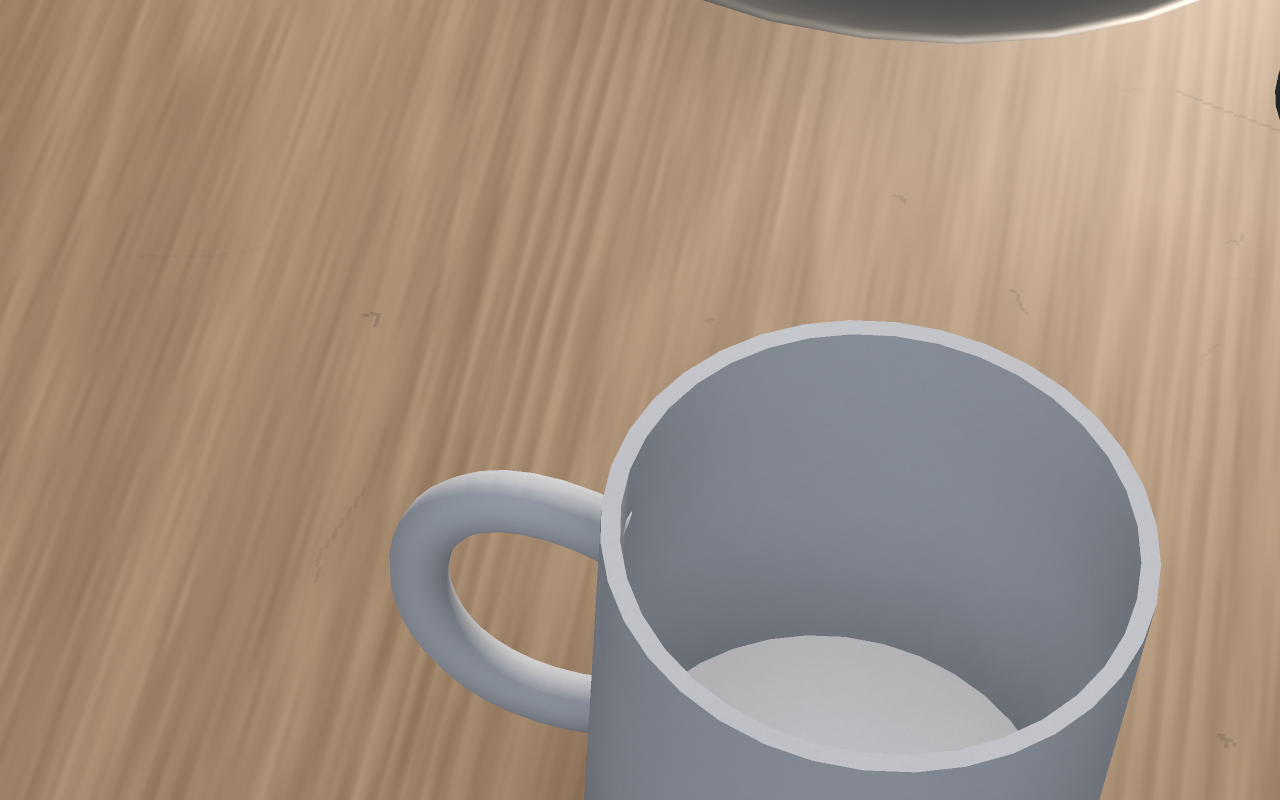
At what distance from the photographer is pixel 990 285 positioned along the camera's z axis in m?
0.642

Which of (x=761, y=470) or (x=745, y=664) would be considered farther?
(x=745, y=664)

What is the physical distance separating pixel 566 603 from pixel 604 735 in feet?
0.262

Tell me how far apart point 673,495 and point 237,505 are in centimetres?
10.9

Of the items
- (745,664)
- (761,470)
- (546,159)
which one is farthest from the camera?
(546,159)

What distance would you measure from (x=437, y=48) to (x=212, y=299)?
0.083 metres

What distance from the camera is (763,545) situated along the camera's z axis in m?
0.557

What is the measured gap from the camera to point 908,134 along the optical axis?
2.191 feet

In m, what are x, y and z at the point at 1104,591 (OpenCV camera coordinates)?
(0.075, 0.031, 0.516)

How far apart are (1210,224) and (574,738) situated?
182mm

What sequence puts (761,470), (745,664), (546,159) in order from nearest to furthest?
1. (761,470)
2. (745,664)
3. (546,159)

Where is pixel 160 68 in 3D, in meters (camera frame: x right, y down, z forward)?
(-0.100, -0.069, 0.670)

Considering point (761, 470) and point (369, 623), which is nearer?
point (761, 470)

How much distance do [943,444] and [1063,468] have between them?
25 millimetres

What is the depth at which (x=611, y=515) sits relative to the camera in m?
0.491

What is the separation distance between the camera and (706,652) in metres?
0.575

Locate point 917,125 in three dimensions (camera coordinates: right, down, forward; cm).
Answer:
(5.8, -5.7, 67.0)

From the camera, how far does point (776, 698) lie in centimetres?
57.3

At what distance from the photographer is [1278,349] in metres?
0.635

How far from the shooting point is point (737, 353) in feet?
1.681

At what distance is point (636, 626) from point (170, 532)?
14.6cm

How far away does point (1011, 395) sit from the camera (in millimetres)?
516
